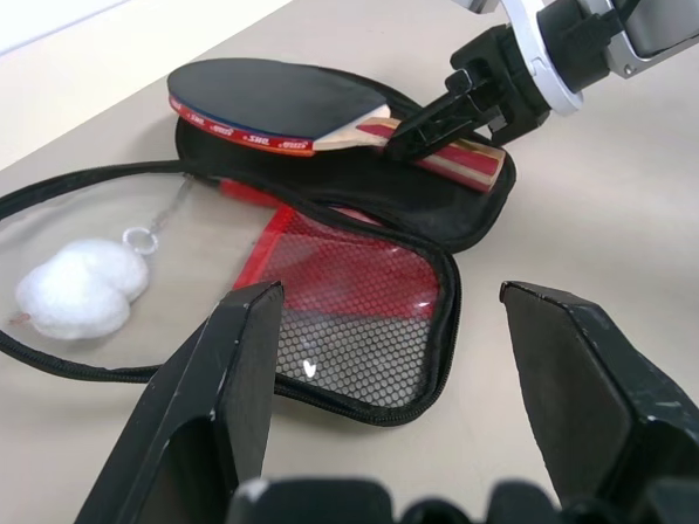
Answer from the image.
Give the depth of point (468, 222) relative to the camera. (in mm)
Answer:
290 millimeters.
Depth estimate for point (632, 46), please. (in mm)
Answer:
208 millimeters.
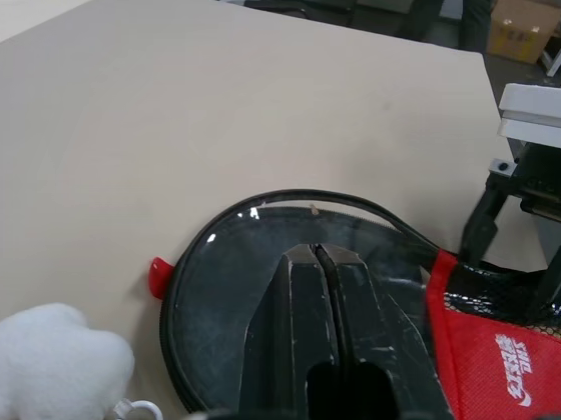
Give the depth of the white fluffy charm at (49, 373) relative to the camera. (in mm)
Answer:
155 millimeters.
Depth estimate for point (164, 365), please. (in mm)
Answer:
198 millimeters.
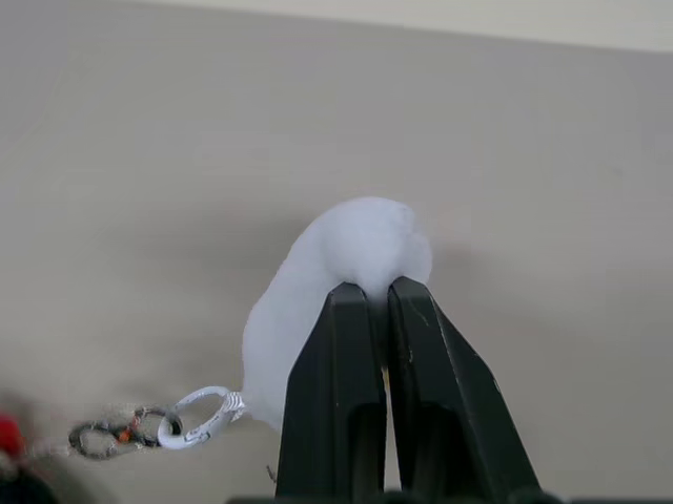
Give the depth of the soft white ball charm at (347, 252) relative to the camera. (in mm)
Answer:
96 millimeters.
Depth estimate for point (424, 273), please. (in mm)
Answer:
99 millimeters.
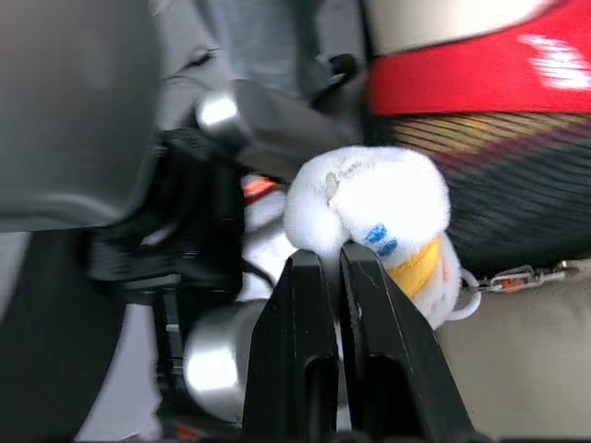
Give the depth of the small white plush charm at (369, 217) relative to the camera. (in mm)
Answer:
94 millimeters.
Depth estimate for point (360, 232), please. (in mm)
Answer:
94 millimeters.
